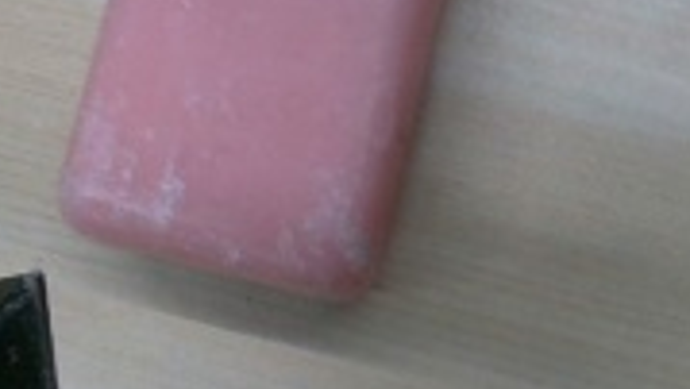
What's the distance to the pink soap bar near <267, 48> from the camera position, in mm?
Approximately 133mm.
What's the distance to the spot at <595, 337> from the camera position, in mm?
Approximately 151mm.
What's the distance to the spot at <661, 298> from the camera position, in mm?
Approximately 150mm.
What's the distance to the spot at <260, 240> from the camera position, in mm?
Approximately 130mm.
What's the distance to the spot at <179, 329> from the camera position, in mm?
Approximately 162mm.
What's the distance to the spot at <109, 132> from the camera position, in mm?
Approximately 135mm.
